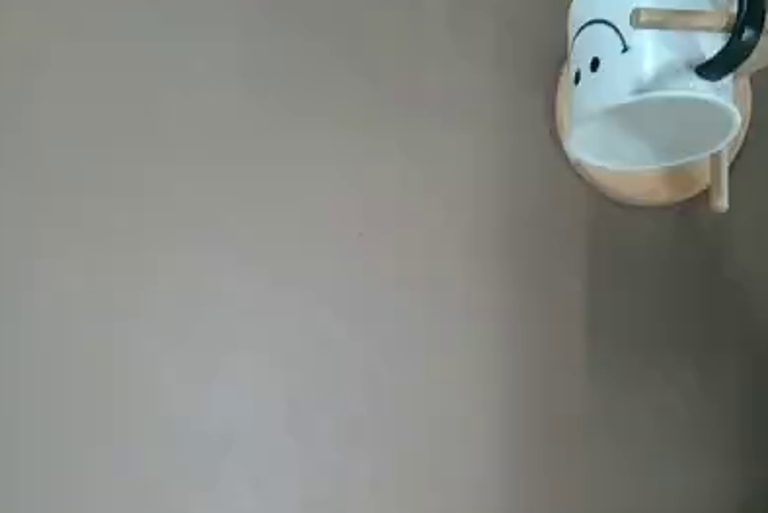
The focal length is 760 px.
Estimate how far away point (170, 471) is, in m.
0.638
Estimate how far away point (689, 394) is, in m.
0.630
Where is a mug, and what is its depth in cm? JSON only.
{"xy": [652, 90], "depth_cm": 39.6}
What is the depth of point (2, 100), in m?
0.595
